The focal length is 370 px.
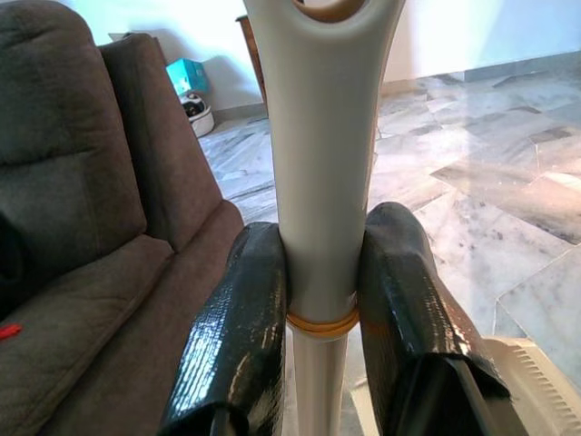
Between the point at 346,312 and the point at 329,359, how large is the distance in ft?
0.080

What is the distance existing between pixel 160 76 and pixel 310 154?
65.2cm

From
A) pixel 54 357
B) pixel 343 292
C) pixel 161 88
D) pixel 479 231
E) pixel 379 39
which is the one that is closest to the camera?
pixel 379 39

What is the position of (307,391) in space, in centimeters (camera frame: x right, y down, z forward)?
(0.5, 6.2, 12.9)

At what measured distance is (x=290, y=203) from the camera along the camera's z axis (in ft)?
0.256

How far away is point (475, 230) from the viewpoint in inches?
44.66

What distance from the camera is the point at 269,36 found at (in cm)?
6.1

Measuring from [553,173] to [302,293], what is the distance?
1.469 meters

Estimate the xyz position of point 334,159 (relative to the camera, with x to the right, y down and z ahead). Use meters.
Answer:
(0.008, -0.011, 0.070)

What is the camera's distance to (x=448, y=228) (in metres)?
1.176

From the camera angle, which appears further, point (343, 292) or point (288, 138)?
point (343, 292)

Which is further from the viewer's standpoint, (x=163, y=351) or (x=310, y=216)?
(x=163, y=351)

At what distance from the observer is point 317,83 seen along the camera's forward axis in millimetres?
62

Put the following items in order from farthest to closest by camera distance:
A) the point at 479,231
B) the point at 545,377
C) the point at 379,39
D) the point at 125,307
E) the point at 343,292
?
the point at 479,231
the point at 125,307
the point at 545,377
the point at 343,292
the point at 379,39

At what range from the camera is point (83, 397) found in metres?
0.490

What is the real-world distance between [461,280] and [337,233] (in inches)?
40.57

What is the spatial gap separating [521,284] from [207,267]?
0.780m

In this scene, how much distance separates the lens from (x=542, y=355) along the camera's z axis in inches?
16.95

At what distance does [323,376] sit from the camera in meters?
0.120

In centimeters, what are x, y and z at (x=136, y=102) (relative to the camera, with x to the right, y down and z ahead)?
(-25.7, -18.7, 60.7)

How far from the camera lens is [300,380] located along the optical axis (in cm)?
12.6

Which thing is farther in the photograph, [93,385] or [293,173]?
[93,385]

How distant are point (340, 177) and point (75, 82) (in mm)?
576
